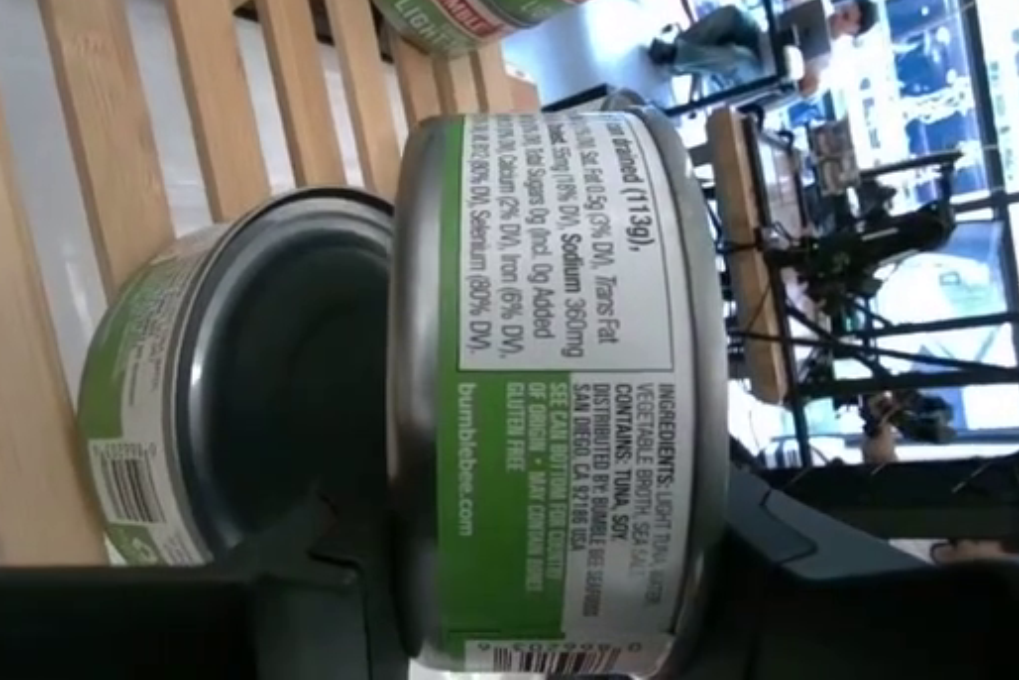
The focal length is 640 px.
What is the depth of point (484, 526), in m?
0.064
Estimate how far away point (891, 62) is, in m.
3.032
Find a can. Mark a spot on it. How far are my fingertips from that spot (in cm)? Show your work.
Where the fingertips would meet: pixel (515, 441), depth: about 11.0 cm
Can: pixel (558, 345), depth: about 6.5 cm
Ahead = object depth - fingertip depth = 6.5 - 11.0 = -4.5 cm
Right of the fingertips: about 0.0 cm
Down from the fingertips: about -1.7 cm
Total distance = sqrt(ahead^2 + right^2 + down^2) = sqrt((-4.5)^2 + 0.0^2 + (-1.7)^2) = 4.8 cm
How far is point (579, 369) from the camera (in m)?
0.064
